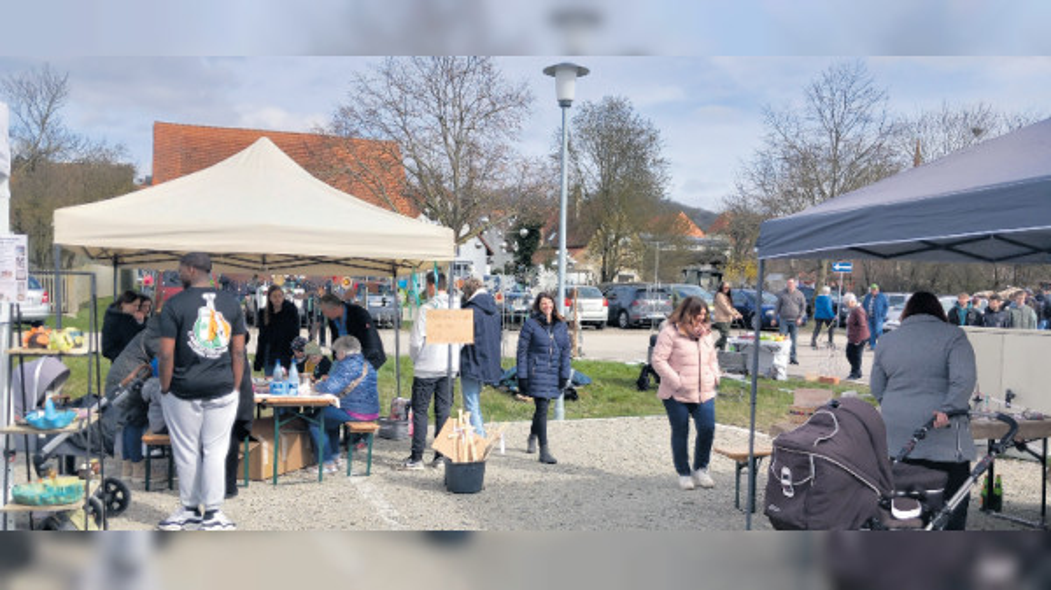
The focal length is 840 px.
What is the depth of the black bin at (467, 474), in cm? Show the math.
Edge pixels: (444, 476), (484, 476)
Real size ≈ 33.1 cm
Apparent size = 484 − 444 = 40 px
Depth = focal length × real size / apparent size = 840 × 33.1 / 40 = 695.1 cm
